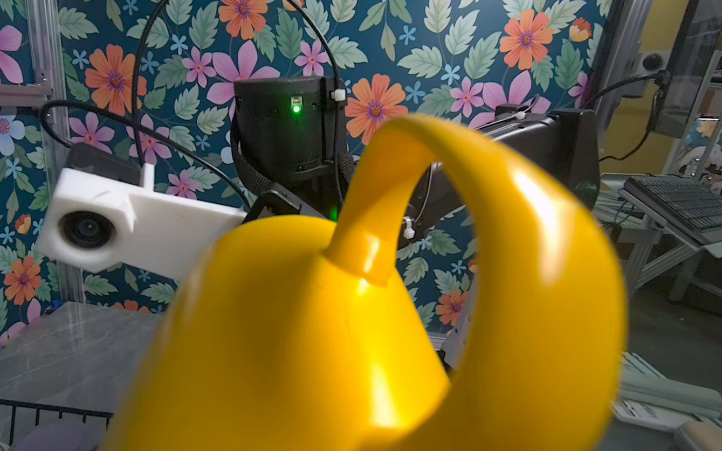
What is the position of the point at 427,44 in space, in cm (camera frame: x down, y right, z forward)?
(-31.3, 11.6, 70.8)

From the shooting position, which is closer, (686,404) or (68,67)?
(68,67)

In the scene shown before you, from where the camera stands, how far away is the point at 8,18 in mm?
548

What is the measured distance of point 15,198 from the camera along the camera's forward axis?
23.01 inches

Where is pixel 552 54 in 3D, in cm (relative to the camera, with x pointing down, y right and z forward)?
(-29.8, 35.0, 74.5)

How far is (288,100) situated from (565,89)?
0.706m

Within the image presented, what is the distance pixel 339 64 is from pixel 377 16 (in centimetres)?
10.1

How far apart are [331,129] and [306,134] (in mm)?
21

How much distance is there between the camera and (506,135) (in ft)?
1.156

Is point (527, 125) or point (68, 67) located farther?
point (68, 67)

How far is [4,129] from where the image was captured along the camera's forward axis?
55.5cm

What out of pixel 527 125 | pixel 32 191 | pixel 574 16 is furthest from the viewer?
pixel 574 16

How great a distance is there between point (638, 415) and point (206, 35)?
1037 mm

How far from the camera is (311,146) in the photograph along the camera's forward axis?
24.1 cm

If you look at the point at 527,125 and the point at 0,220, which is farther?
the point at 0,220

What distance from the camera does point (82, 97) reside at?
65.2 centimetres

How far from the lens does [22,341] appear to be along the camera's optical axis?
0.585 meters

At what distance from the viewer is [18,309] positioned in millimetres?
600

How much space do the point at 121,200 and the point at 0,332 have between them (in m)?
0.690

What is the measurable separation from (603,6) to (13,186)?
111.2 cm

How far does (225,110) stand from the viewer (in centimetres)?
69.3

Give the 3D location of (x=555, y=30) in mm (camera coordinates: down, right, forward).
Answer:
(-333, 348, 735)

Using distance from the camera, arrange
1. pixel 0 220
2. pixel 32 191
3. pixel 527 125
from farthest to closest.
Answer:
pixel 32 191 → pixel 0 220 → pixel 527 125
